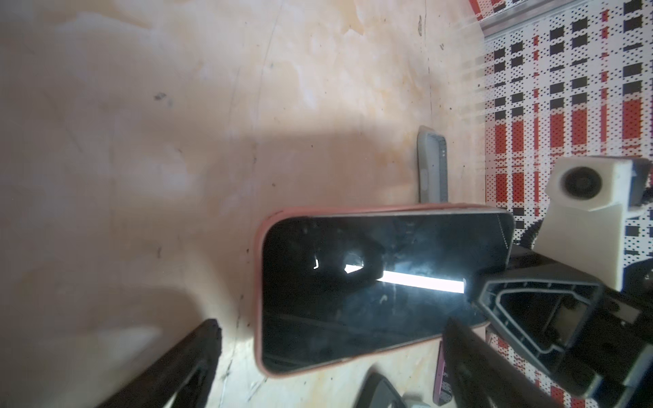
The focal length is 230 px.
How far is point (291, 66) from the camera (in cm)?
13.3
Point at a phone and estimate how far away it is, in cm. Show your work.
Pixel: (364, 275)
Endpoints: (382, 208), (386, 349)
Size in the image = sqrt((386 - 382)^2 + (349 - 208)^2) = 141 px
Physical size ≈ 7.4 cm
Depth = focal length * physical size / size in the image = 230 * 7.4 / 141 = 12.1 cm
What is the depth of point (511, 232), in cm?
14.1
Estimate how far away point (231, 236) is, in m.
0.108
